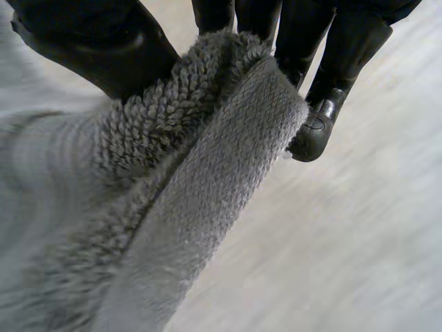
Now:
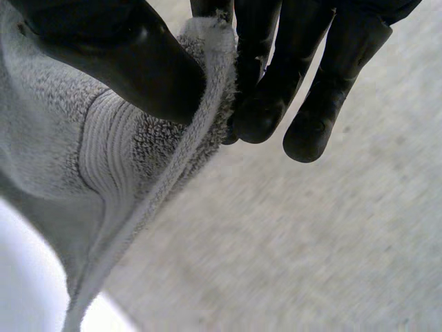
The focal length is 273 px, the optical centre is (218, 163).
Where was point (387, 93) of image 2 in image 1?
[396, 190]
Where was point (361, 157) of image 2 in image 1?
[364, 250]
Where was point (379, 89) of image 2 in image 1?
[389, 185]
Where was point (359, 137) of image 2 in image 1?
[364, 230]
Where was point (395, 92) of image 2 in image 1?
[405, 191]
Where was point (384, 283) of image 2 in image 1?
out of view
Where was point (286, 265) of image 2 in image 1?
out of view
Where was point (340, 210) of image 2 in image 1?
[336, 304]
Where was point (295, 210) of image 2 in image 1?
[289, 295]
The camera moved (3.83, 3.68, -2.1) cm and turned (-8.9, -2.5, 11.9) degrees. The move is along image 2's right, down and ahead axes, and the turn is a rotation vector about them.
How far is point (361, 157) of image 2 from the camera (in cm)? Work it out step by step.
Same point in image 1: (364, 250)
Lens distortion: small
Without the rotation = (364, 250) rotated by (8.9, 2.5, -11.9) degrees = (386, 174)
Disparity in x = 386 - 361 = 25 px
Pixels from centre = 386 - 218 = 168 px
Depth = (focal length * move right - pixels from centre * move ahead) / disparity = (273 * 3.83 - 168 * (-2.1)) / 25 = (1045.59 - (-352.8)) / 25 = 1398.39 / 25 = 55.9 cm
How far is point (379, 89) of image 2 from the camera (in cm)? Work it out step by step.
Same point in image 1: (389, 185)
Lens distortion: small
Without the rotation = (389, 185) rotated by (8.9, 2.5, -11.9) degrees = (404, 104)
Disparity in x = 404 - 379 = 25 px
Pixels from centre = 404 - 218 = 186 px
Depth = (focal length * move right - pixels from centre * move ahead) / disparity = (273 * 3.83 - 186 * (-2.1)) / 25 = (1045.59 - (-390.6)) / 25 = 1436.19 / 25 = 57.4 cm
